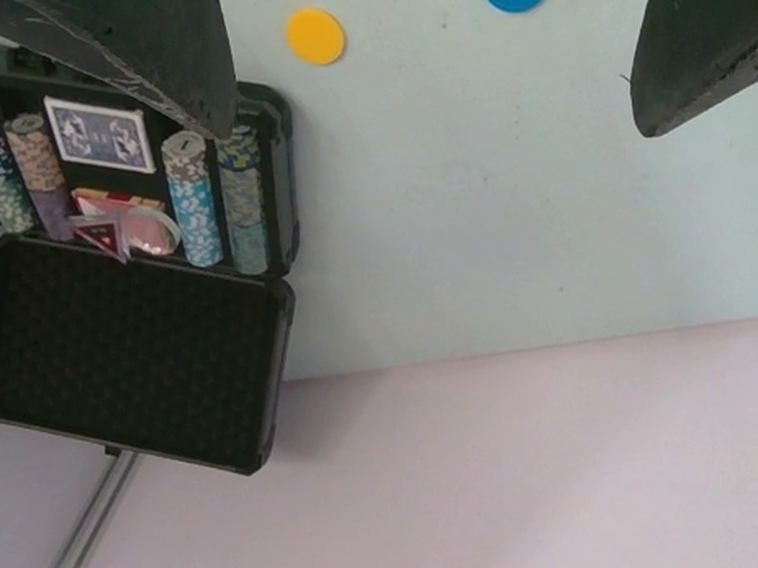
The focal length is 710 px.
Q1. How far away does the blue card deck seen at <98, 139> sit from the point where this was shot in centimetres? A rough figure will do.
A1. 63

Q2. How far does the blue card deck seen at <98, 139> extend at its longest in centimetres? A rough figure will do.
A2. 9

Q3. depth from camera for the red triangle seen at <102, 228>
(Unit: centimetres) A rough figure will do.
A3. 71

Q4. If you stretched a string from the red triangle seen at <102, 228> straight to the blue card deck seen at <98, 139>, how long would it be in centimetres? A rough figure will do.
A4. 11

